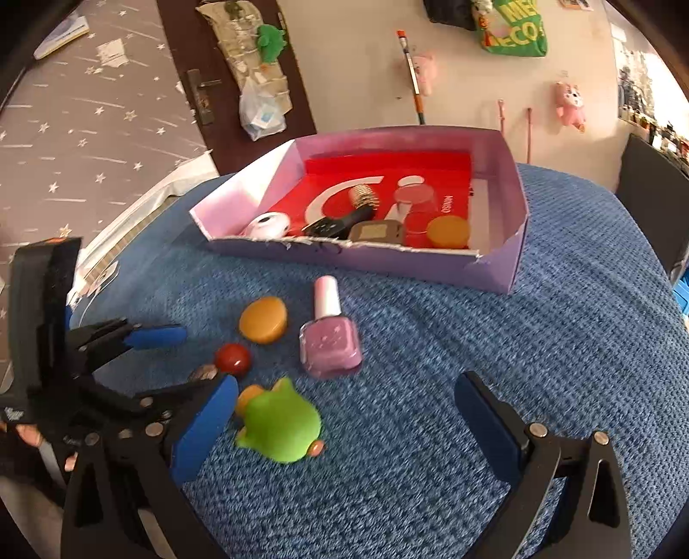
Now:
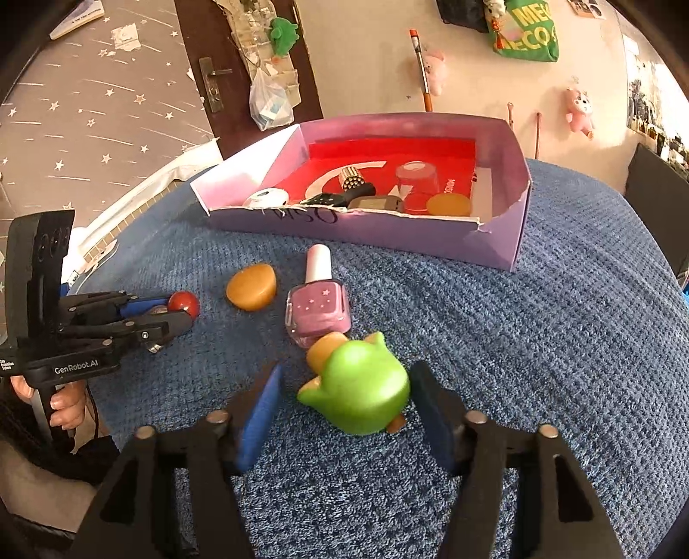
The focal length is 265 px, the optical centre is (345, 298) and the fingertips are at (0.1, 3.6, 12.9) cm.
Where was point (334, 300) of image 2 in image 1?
[345, 337]
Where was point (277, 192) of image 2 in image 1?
[278, 218]
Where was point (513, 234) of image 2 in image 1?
[511, 262]
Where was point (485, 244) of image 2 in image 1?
[484, 272]
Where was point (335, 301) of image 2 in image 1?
[346, 338]
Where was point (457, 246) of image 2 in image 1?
[457, 274]
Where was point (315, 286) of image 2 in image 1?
[326, 322]
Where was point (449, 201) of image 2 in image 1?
[448, 225]
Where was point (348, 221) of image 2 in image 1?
[352, 253]
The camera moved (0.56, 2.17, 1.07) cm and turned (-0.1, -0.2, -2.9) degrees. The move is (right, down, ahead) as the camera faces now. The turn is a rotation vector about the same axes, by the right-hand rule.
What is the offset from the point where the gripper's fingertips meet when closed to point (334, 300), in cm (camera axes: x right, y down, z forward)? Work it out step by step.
Match in image 1: (345, 337)
Lens distortion: small
Corrected for the turn = (345, 337) rotated by (0.1, 0.2, 2.9) degrees = (344, 337)
Shift in y = 337 - 300 = 37 px
Pixels from centre = 337 - 298 = 39 px
Depth = (focal length · move down - pixels from centre · move ahead) / shift = (265 · 2.17 - 39 · 1.07) / 37 = (575.05 - 41.73) / 37 = 533.32 / 37 = 14.4 cm
Right of the camera = (x - centre x) · depth / focal length = (334 - 345) · 14.4 / 265 = -0.6 cm
Down from the camera = (y - centre y) · depth / focal length = (300 - 298) · 14.4 / 265 = 0.1 cm
Offset = (right, down, depth) - fingertips = (-0.6, 0.1, 14.4) - (0.1, 3.6, 12.9) = (-0.7, -3.5, 1.5) cm
Is that point where the fingertips would close? no
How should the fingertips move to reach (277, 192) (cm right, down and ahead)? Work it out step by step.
Match in image 1: (278, 218)
Lens distortion: too large to triangulate
Depth ≈ 25.6 cm
Right of the camera ≈ -7.1 cm
Down from the camera ≈ -11.2 cm
Offset = (right, down, depth) - fingertips = (-7.1, -11.2, 25.6) - (0.1, 3.6, 12.9) = (-7.2, -14.8, 12.7) cm
Is that point where the fingertips would close? no
